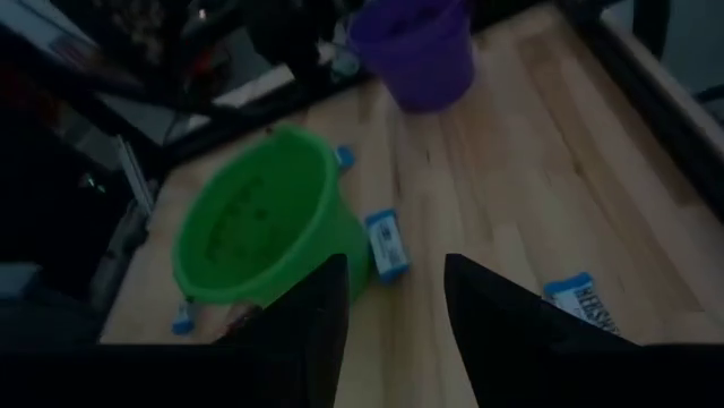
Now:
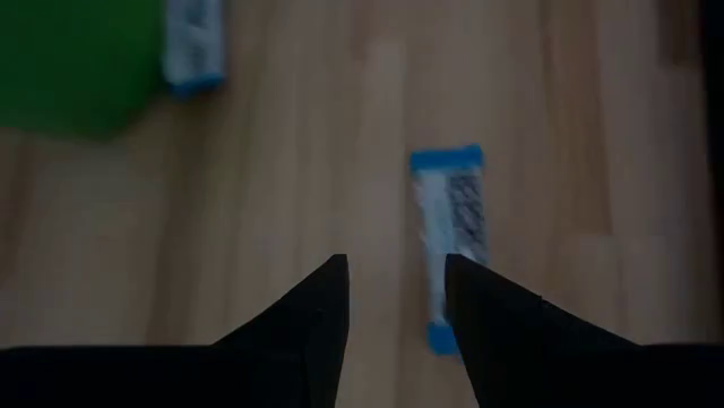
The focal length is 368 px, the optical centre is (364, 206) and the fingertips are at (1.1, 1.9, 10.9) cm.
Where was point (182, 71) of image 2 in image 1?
[385, 265]
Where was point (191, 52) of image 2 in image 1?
[387, 254]
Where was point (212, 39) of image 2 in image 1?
[396, 245]
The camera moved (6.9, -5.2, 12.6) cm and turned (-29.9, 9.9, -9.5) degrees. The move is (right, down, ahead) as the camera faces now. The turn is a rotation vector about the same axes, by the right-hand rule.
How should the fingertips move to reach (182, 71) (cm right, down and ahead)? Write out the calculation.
In image 1: (385, 265)
Lens distortion: small
Corrected for the turn = (385, 265) rotated by (29.9, -9.9, 9.5) degrees = (326, 64)
Parallax in x = 326 - 182 = 144 px
Pixels from centre = 326 - 364 = -38 px
Depth = (focal length * move right - pixels from centre * move ahead) / parallax = (368 * 6.9 - (-38) * 12.6) / 144 = (2539.2 - (-478.8)) / 144 = 3018 / 144 = 21.0 cm
Right of the camera = (x - centre x) * depth / focal length = (182 - 364) * 21.0 / 368 = -10.4 cm
Down from the camera = (y - centre y) * depth / focal length = (71 - 206) * 21.0 / 368 = -7.7 cm
Offset = (right, down, depth) - fingertips = (-10.4, -7.7, 21.0) - (1.1, 1.9, 10.9) = (-11.5, -9.6, 10.1) cm
Between the fingers? no
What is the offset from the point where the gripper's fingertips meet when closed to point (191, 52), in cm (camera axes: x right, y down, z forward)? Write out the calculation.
In image 1: (387, 254)
Lens distortion: small
Corrected for the turn = (387, 254) rotated by (29.9, -9.9, 9.5) degrees = (330, 52)
Parallax in x = 330 - 191 = 139 px
Pixels from centre = 330 - 364 = -34 px
Depth = (focal length * move right - pixels from centre * move ahead) / parallax = (368 * 6.9 - (-34) * 12.6) / 139 = (2539.2 - (-428.4)) / 139 = 2967.6 / 139 = 21.3 cm
Right of the camera = (x - centre x) * depth / focal length = (191 - 364) * 21.3 / 368 = -10.0 cm
Down from the camera = (y - centre y) * depth / focal length = (52 - 206) * 21.3 / 368 = -8.9 cm
Offset = (right, down, depth) - fingertips = (-10.0, -8.9, 21.3) - (1.1, 1.9, 10.9) = (-11.1, -10.8, 10.4) cm
Between the fingers? no
